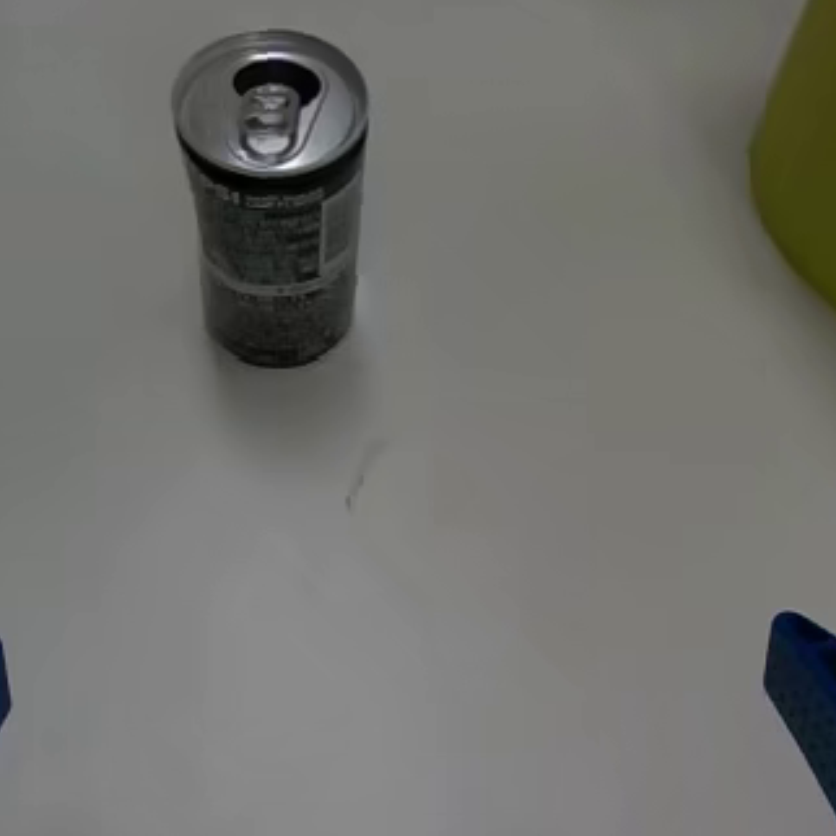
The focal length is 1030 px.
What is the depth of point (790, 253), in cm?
38.4
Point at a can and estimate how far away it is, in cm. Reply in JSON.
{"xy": [273, 196], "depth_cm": 26.5}
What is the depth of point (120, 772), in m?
0.275
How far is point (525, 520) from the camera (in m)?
0.325
